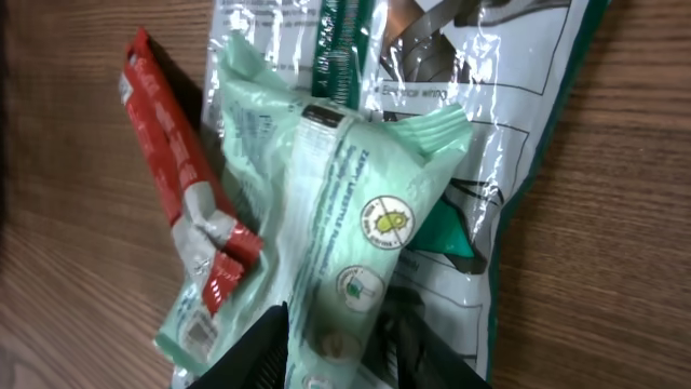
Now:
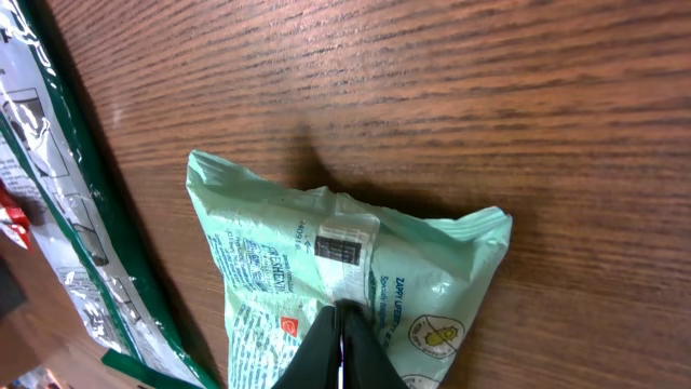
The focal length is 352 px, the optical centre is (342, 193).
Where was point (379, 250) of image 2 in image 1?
moved
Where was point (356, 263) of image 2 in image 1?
moved
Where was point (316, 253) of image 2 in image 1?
moved
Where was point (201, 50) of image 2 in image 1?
out of view
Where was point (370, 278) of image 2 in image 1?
moved
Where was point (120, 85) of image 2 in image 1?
out of view
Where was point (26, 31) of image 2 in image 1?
out of view
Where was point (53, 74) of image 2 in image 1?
out of view
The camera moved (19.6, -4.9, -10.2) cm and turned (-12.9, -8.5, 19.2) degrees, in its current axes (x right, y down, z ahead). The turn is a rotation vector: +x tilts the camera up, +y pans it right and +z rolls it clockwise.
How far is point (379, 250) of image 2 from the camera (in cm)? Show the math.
Same point in image 1: it moved, so can't triangulate
Depth by eye ~ 7.9 cm
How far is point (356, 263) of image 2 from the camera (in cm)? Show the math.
Same point in image 1: it moved, so can't triangulate
Depth by eye ~ 8.2 cm
